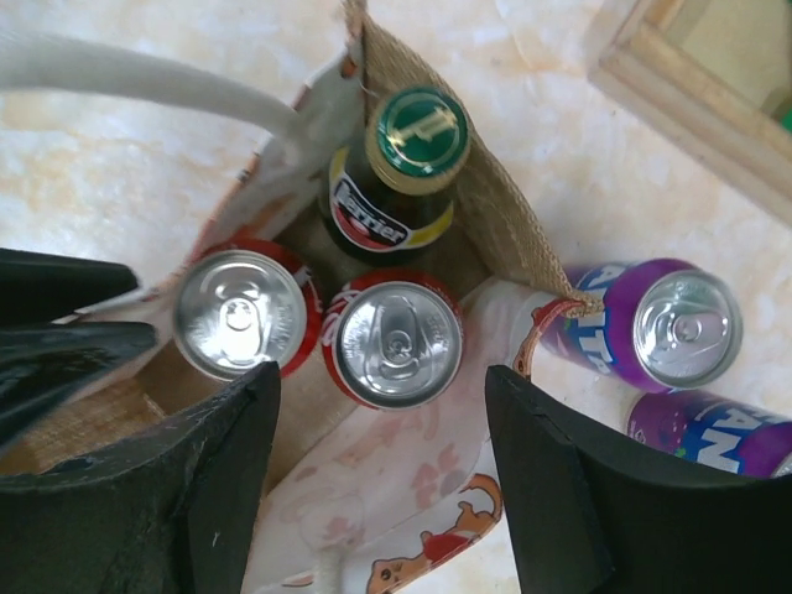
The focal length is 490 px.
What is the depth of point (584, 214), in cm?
32.7
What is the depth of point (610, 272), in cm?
24.5
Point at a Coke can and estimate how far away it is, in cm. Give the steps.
Location: (391, 331)
Opposite edges: (322, 339), (462, 339)
Span in the image = 462 - 322 = 140 px
Physical span ≈ 6.0 cm
Depth = focal length * physical span / span in the image = 490 * 6.0 / 140 = 21.0 cm
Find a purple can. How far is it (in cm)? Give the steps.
Location: (666, 334)
Opposite edges: (626, 381), (671, 259)
Span in the image = sqrt((671 - 626)^2 + (381 - 259)^2) = 130 px
Physical span ≈ 6.1 cm
Depth = focal length * physical span / span in the image = 490 * 6.1 / 130 = 23.0 cm
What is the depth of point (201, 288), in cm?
19.5
